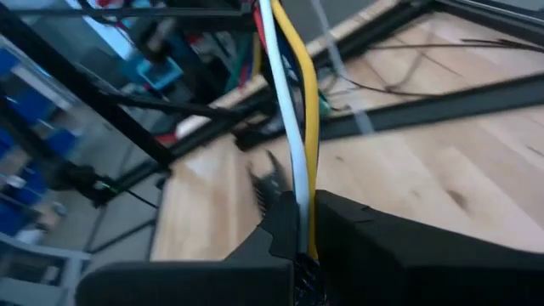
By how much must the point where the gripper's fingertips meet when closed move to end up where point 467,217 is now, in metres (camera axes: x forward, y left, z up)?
(0.186, -0.201, -0.049)

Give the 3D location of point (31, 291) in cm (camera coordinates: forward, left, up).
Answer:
(115.4, 102.3, -57.7)

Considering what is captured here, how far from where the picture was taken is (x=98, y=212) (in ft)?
9.12

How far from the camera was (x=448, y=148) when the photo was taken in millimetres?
358

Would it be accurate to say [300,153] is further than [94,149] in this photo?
No

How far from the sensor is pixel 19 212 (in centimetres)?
304.9

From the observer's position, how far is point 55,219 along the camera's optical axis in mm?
3166

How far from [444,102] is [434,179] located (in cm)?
13.9

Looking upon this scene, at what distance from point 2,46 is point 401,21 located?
460.0 centimetres

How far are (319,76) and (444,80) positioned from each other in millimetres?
266

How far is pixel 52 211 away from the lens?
10.454 ft

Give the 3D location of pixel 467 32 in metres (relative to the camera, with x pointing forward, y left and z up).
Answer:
(0.478, -0.340, 0.214)

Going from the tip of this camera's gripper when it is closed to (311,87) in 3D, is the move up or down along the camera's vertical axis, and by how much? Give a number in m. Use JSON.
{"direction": "up", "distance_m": 0.046}

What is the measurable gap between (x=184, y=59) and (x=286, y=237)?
276.1 cm

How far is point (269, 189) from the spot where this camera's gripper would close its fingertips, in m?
0.37

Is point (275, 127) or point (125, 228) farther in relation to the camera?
point (125, 228)

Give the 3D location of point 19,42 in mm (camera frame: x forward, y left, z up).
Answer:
(511, 474, 211)

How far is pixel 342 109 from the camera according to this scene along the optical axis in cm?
52.1

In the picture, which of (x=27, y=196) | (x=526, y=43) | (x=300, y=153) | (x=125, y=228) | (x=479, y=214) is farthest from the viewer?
(x=27, y=196)

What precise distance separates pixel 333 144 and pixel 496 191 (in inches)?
9.09

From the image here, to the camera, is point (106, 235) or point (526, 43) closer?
point (526, 43)

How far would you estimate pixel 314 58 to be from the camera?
26.36 inches

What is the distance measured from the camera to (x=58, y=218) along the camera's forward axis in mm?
3202

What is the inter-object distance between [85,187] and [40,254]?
3.152ft

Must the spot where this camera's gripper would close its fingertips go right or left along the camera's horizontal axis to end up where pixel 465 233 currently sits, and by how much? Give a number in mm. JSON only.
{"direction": "right", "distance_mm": 191}

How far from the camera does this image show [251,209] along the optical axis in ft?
1.55

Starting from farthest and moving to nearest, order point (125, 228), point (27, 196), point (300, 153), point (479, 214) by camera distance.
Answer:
point (27, 196)
point (125, 228)
point (479, 214)
point (300, 153)
